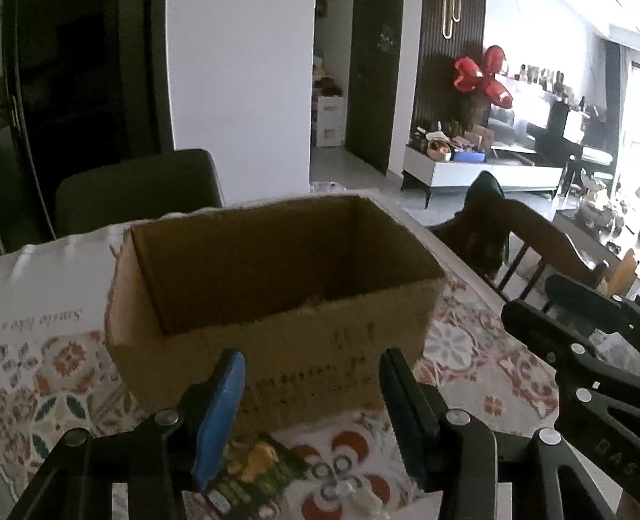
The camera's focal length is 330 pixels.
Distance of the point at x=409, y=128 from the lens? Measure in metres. Roughly 2.404 metres
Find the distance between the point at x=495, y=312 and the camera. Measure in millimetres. Roughly 408 millimetres
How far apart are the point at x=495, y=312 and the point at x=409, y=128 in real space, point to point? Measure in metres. Roughly 2.343 metres
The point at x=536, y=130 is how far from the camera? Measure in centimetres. Roughly 274.0 centimetres
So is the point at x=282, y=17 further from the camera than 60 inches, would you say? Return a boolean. False
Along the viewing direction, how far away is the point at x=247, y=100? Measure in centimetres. Roughly 119.6 centimetres
